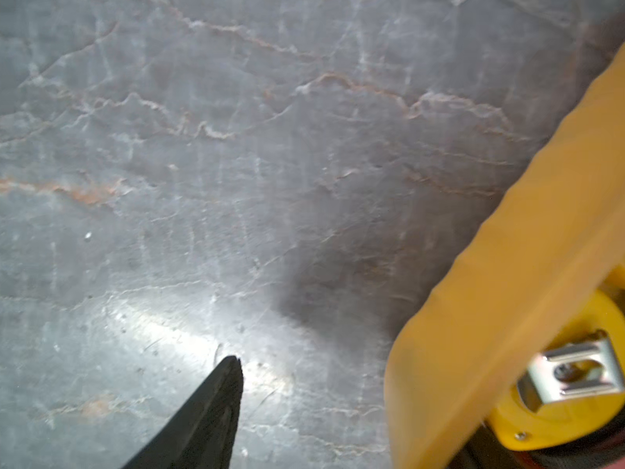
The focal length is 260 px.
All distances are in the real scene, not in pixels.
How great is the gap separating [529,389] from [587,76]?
0.12 m

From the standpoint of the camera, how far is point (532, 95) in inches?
4.15

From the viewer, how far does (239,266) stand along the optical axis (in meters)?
0.12

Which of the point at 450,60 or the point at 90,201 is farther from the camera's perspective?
the point at 90,201

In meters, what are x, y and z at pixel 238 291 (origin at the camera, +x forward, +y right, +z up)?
(0.125, -0.034, -0.025)

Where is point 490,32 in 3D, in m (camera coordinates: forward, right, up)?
(0.104, 0.074, 0.078)

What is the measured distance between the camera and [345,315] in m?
0.12

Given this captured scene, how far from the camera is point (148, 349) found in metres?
0.13

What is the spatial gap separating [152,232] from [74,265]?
1.70 inches

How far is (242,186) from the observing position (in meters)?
0.12

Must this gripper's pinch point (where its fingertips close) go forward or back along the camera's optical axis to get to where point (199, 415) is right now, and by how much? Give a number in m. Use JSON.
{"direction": "back", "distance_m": 0.025}

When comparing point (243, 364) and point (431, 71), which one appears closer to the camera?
point (431, 71)

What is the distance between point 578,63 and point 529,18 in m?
0.03

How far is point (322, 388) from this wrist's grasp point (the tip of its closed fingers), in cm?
3.5

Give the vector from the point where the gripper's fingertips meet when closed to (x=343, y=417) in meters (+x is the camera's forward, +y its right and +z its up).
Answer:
(0.030, 0.011, -0.033)

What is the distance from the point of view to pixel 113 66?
120mm

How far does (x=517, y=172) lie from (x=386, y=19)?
0.08 metres

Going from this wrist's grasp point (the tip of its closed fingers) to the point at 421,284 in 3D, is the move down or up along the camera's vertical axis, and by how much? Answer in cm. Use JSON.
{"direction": "up", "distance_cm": 2.8}

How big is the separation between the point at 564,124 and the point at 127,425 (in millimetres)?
238

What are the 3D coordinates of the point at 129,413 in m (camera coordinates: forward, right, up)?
(0.137, -0.092, -0.084)

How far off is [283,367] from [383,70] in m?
0.13

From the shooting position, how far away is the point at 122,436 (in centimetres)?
13.8

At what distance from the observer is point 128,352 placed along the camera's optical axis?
13.3 centimetres

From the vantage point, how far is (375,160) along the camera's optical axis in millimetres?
114
